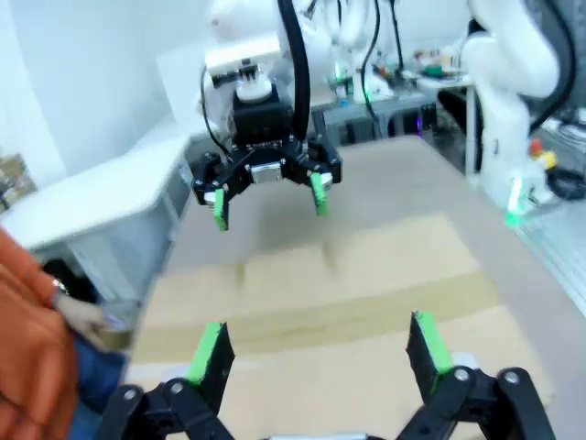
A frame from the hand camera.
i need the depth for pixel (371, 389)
22 cm

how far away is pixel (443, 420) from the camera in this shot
7 cm

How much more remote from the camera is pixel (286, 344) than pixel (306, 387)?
4 cm

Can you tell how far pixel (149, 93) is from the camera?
231 cm

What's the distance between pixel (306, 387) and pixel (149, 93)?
263 cm

